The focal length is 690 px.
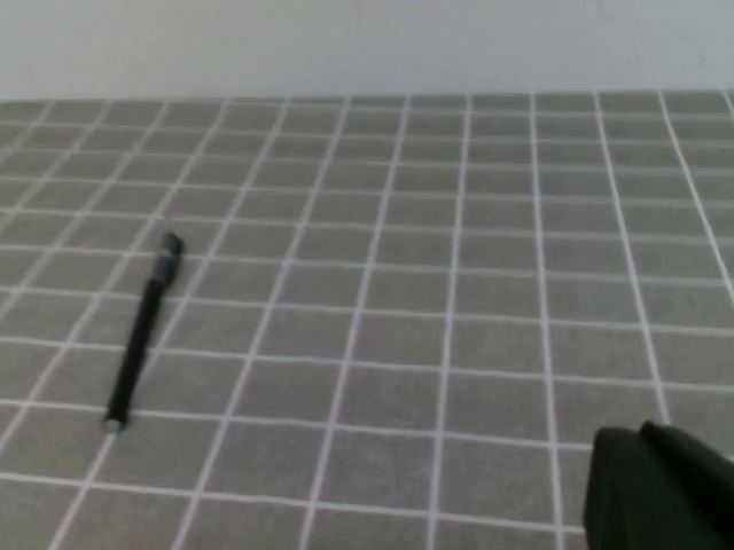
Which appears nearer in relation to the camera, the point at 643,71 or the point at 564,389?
the point at 564,389

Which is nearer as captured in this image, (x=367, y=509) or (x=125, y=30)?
(x=367, y=509)

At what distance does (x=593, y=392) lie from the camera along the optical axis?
37.5cm

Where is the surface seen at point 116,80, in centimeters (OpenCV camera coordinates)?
(-22.5, -19.0, 63.7)

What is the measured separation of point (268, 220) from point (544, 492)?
26.4cm

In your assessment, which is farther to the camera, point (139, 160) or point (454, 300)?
point (139, 160)

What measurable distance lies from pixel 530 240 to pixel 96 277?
0.285 metres

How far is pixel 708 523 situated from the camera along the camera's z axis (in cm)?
8.7

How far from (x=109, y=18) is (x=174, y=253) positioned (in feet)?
0.868

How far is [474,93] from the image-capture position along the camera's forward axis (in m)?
0.634

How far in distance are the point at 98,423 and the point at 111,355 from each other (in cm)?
4.7

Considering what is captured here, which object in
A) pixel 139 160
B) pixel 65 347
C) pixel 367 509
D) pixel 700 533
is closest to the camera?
pixel 700 533

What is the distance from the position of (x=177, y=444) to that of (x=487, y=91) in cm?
43.7

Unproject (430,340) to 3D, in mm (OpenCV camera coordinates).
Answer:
(38, 30, 404)

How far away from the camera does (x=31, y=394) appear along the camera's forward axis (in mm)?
373

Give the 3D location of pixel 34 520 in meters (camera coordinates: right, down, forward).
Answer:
(-0.150, 0.105, 0.319)

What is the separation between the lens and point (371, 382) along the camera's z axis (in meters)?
0.381

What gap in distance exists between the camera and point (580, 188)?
518 millimetres

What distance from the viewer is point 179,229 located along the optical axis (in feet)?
1.583

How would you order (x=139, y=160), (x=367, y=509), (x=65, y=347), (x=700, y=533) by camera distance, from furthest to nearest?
1. (x=139, y=160)
2. (x=65, y=347)
3. (x=367, y=509)
4. (x=700, y=533)

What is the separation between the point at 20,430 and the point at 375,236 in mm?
244

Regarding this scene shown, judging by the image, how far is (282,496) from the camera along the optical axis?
0.329 m

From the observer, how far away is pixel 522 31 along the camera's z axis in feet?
1.979
